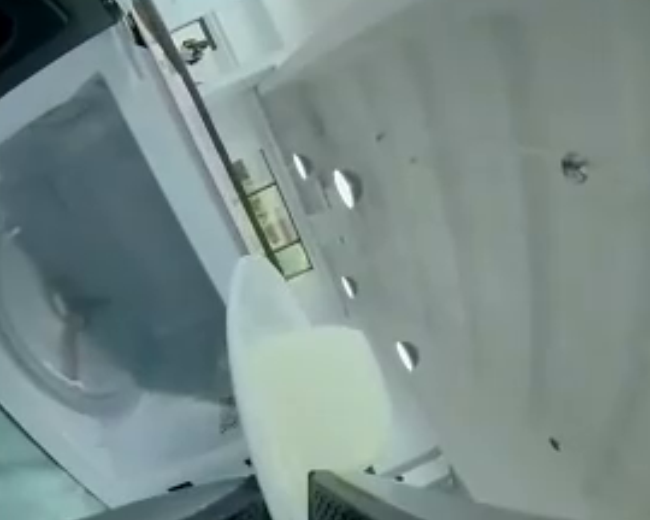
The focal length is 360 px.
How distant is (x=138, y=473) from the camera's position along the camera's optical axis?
0.263 meters

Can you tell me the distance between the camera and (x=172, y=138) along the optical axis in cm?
18.5

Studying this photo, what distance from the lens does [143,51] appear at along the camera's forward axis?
164mm

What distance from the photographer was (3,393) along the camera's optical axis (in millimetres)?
208

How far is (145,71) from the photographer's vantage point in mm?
169

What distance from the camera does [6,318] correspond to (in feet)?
0.727

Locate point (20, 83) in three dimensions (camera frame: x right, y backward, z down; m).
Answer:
(-0.152, -0.142, -0.096)

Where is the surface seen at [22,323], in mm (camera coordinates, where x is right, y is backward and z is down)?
(-249, -238, 48)

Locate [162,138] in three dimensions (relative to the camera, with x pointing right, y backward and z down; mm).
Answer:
(-87, -184, -68)

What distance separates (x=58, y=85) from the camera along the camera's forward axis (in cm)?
15.9

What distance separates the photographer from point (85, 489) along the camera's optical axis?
0.256 metres

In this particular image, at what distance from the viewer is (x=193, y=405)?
326 mm
